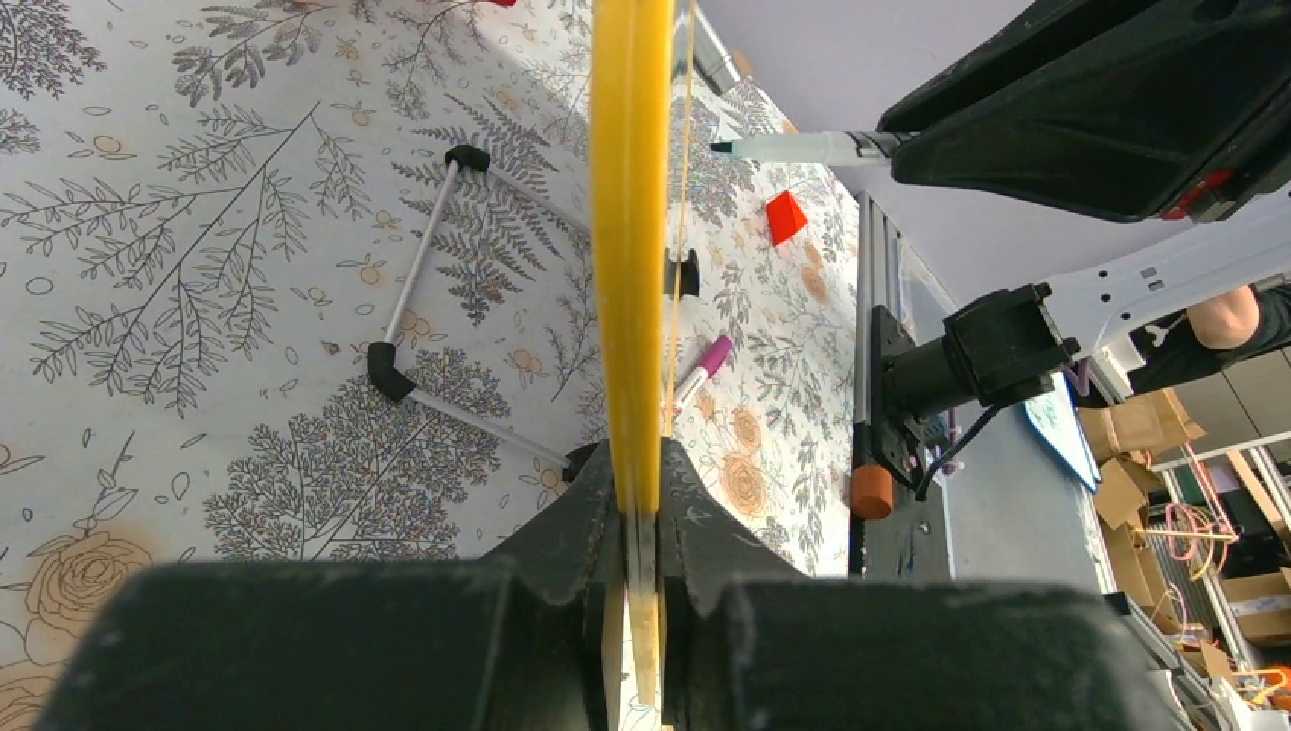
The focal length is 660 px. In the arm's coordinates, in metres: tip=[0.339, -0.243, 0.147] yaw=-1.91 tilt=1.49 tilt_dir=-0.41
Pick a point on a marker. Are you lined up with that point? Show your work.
Marker: at (836, 148)
Spot straight below the gripper: (392, 585)
Error right in the picture ≈ 0.038 m
Error up in the picture ≈ 0.098 m
Picture right, in the arm's axes = (cos(yaw), sin(yaw)) = (cos(-1.91), sin(-1.91)) = (-0.333, -0.943)
Picture up, in the arm's axes = (-sin(yaw), cos(yaw)) = (0.943, -0.333)
Move = error right × picture right + error up × picture up = 0.038 × (-0.333, -0.943) + 0.098 × (0.943, -0.333) = (0.080, -0.068) m
Goal = tip + move = (0.339, -0.243) + (0.080, -0.068) = (0.419, -0.311) m
Distance to move = √(0.080² + (-0.068)²) = 0.105 m
Lined up (within 0.02 m)? 0.105 ≥ 0.02, so no
